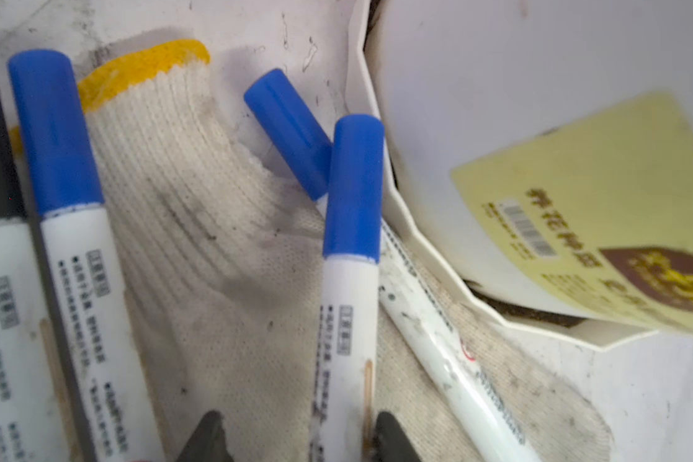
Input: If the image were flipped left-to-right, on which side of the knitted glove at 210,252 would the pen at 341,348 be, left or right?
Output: left
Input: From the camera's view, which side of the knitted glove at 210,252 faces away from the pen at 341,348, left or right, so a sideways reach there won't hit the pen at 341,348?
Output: left
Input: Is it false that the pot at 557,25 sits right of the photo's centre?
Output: no
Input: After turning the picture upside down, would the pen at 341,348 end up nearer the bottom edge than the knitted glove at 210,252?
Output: no
